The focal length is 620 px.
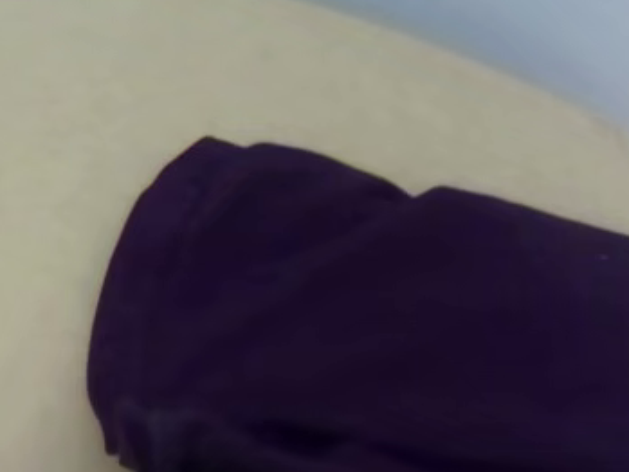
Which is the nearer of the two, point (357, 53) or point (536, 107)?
point (357, 53)

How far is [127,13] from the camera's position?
1.105 feet

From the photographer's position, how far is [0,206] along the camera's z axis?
24.2 cm

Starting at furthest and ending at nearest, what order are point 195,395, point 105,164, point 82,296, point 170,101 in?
point 170,101 > point 105,164 > point 82,296 > point 195,395

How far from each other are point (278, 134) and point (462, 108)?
14.1 centimetres

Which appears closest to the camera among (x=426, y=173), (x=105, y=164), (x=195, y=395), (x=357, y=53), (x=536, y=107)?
(x=195, y=395)

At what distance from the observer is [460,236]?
290 millimetres

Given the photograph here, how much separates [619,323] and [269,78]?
0.237 metres

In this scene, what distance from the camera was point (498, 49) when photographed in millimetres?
468

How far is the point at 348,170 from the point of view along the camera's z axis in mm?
278

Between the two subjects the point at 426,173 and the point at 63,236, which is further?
the point at 426,173

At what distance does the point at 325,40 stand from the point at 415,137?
0.085m

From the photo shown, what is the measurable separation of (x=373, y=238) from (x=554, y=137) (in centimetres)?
23.4

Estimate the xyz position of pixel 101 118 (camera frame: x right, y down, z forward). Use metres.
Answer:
(-0.100, -0.060, 0.287)

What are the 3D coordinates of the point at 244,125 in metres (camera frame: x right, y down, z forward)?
(-0.034, -0.057, 0.315)

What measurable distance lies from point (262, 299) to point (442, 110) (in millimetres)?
217

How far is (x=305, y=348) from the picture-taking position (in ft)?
0.722

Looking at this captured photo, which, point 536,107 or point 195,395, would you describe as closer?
point 195,395

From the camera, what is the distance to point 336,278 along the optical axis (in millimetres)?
239

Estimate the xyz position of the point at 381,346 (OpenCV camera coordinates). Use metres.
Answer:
(0.026, 0.041, 0.233)

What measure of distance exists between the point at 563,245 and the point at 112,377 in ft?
0.787

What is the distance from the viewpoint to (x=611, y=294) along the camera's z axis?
1.064 ft

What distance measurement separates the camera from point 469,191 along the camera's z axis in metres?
0.321
